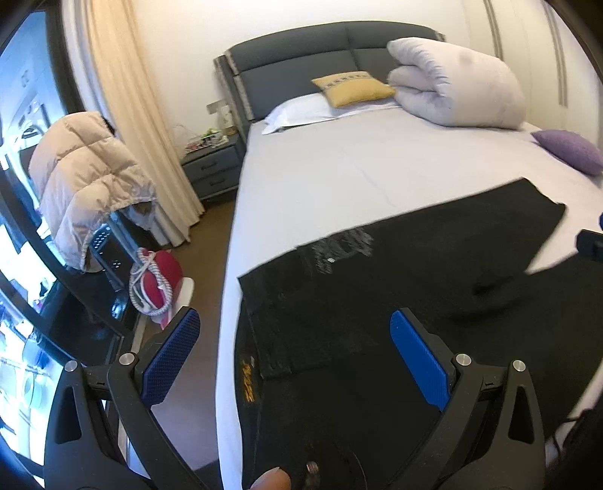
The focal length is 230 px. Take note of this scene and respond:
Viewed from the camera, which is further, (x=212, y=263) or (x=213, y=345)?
(x=212, y=263)

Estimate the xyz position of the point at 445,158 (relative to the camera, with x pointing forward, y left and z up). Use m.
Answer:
(0.525, -0.419, 0.243)

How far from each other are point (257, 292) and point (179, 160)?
179.6 cm

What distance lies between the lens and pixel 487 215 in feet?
1.052

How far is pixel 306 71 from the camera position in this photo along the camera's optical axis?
1448 mm

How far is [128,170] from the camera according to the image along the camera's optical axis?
788 mm

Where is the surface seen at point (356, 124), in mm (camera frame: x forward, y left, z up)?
(914, -263, 536)

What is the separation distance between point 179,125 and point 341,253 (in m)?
2.063

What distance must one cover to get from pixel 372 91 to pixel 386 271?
1188mm

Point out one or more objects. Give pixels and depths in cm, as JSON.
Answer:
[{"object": "waist label", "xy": [247, 381], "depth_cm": 24.6}]

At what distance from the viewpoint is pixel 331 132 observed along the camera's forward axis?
0.889 m

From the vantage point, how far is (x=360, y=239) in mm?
363

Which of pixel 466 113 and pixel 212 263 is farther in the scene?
pixel 212 263

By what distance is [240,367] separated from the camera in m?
0.263

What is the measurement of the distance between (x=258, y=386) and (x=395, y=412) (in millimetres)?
159

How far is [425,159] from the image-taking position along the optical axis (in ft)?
1.781

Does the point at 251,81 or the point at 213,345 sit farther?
the point at 251,81

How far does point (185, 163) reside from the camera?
161.3cm
